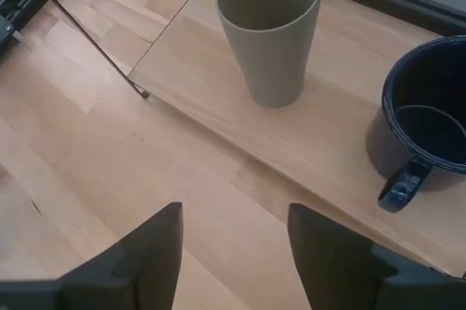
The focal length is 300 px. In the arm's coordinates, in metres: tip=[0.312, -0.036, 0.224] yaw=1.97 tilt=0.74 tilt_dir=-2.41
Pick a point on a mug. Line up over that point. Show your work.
Mug: pixel (446, 102)
Where the gripper would land: (289, 255)
Offset right in the image ≈ 0.155 m
Offset up in the image ≈ 0.128 m
Image right, in the arm's axes = (cos(yaw), sin(yaw)) = (cos(1.97), sin(1.97)) = (-0.389, 0.921)
Image up, in the arm's axes = (-sin(yaw), cos(yaw)) = (-0.921, -0.389)
Move = offset right × image right + offset up × image up = 0.155 × (-0.389, 0.921) + 0.128 × (-0.921, -0.389) = (-0.178, 0.093) m
Target = tip + move = (0.312, -0.036) + (-0.178, 0.093) = (0.134, 0.057) m
Length of the move = √((-0.178)² + 0.093²) = 0.201 m
Lined up before moving (within 0.02 m)? 0.201 ≥ 0.02, so no
